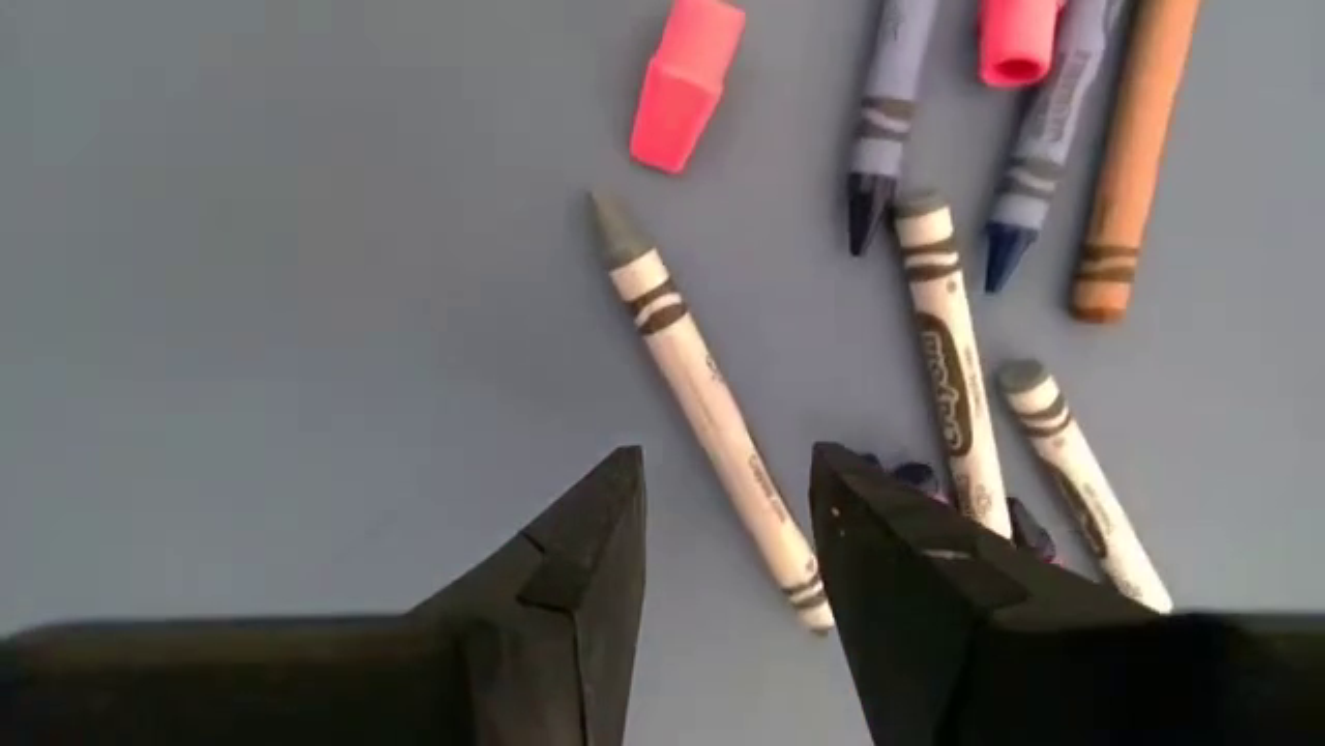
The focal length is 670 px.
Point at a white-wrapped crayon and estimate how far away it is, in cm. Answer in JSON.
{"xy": [694, 394], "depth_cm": 10.9}
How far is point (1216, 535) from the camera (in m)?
0.146
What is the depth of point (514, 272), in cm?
10.5
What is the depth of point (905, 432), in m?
0.124
